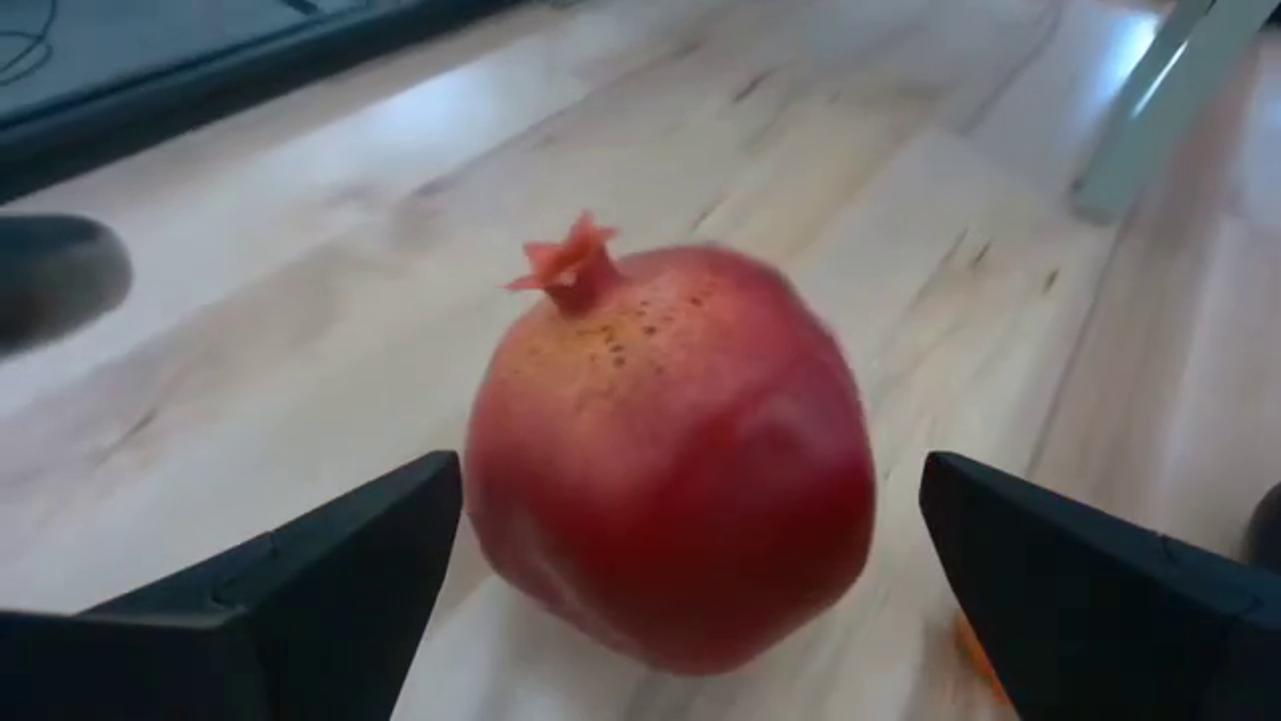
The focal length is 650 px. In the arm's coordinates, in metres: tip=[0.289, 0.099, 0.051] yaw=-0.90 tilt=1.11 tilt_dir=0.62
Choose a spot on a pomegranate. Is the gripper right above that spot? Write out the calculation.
Pomegranate: at (669, 473)
Spot straight below the gripper: (704, 480)
Offset right in the image ≈ -0.007 m
Offset up in the image ≈ -0.009 m
Image right, in the arm's axes = (cos(yaw), sin(yaw)) = (cos(-0.90), sin(-0.90)) = (0.622, -0.783)
Image up, in the arm's axes = (-sin(yaw), cos(yaw)) = (0.783, 0.622)
Move = offset right * image right + offset up * image up = -0.007 * (0.622, -0.783) + (-0.009) * (0.783, 0.622) = (-0.011, 0.000) m
Goal = tip + move = (0.289, 0.099) + (-0.011, 0.000) = (0.278, 0.099) m
Length of the move = sqrt((-0.011)^2 + 0.000^2) = 0.011 m
Lined up (within 0.02 m)? 0.011 < 0.02, so yes
